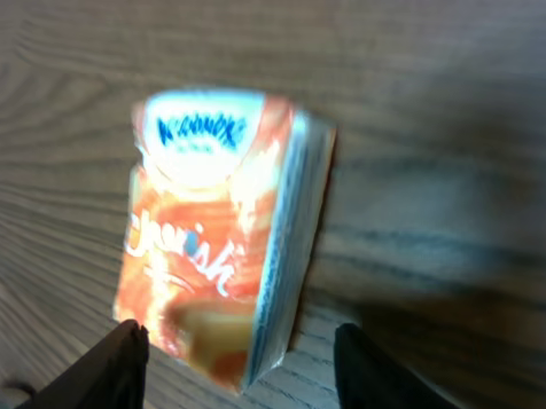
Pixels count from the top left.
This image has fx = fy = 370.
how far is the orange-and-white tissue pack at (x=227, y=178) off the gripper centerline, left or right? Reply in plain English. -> With respect to the gripper tips, the lateral displacement of the orange-and-white tissue pack at (x=227, y=178) is 0.5 centimetres left.
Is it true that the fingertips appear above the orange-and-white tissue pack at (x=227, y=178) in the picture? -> No.
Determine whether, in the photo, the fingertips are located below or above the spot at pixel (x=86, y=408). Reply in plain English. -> The fingertips appear above the spot at pixel (x=86, y=408) in the photo.
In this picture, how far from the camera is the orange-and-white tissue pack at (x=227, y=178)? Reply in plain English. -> Along the camera's viewing axis, the orange-and-white tissue pack at (x=227, y=178) is 9.2 centimetres out.
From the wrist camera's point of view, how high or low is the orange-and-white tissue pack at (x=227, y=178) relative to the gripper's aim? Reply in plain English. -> The end-effector-frame vertical offset from the gripper line to the orange-and-white tissue pack at (x=227, y=178) comes out to 3.9 centimetres up.
